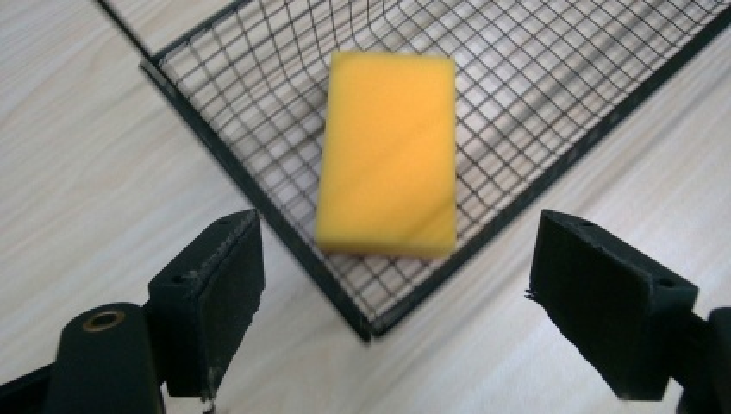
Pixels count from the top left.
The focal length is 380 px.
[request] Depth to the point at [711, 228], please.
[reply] That's 21.5cm.
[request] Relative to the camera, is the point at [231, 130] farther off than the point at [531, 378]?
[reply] yes
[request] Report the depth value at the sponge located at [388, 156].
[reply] The depth is 18.9cm.
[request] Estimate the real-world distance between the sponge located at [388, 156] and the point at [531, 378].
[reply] About 13.8cm.
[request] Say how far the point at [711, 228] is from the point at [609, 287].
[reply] 20.9cm
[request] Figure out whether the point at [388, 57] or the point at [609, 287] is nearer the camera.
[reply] The point at [609, 287] is closer.
